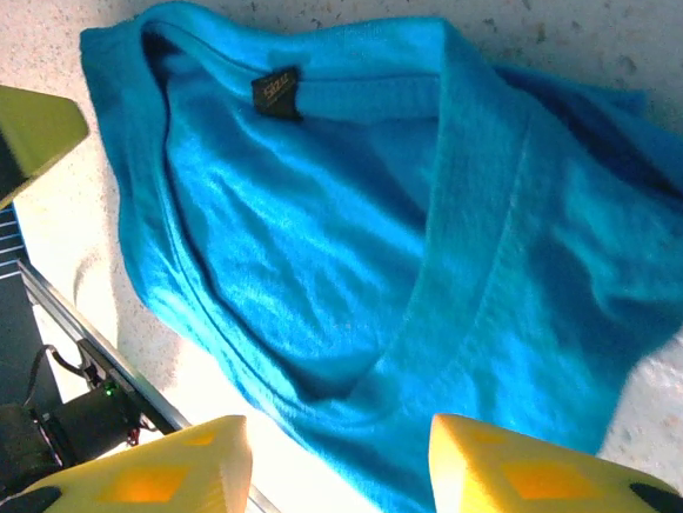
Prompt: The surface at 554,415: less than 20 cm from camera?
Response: yes

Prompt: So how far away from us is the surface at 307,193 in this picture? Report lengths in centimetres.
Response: Its depth is about 13.8 cm.

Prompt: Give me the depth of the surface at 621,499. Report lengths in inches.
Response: I'd estimate 2.3 in.

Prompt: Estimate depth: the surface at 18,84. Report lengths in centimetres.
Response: Maybe 39.7 cm.

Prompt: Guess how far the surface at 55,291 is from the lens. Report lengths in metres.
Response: I'd estimate 0.552 m.

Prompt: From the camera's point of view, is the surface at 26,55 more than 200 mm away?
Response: yes

